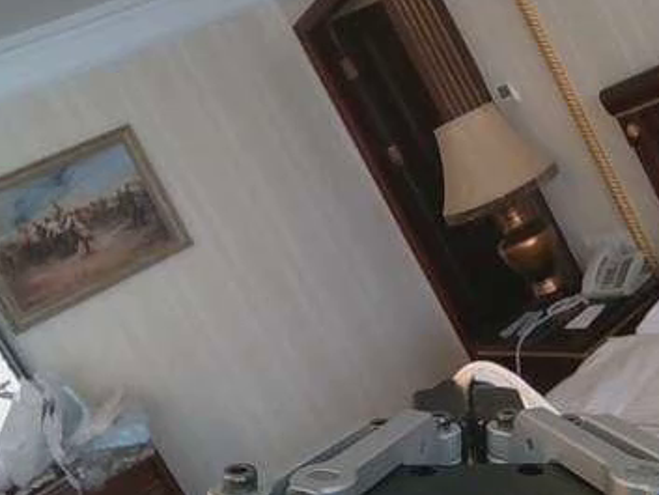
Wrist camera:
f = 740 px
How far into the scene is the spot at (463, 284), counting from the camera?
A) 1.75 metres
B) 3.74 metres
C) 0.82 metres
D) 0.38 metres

B

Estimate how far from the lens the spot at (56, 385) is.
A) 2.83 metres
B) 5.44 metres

A

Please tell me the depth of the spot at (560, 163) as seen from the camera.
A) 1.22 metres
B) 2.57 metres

B

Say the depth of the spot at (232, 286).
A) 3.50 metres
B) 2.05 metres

A

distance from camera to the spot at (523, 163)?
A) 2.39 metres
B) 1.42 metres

A

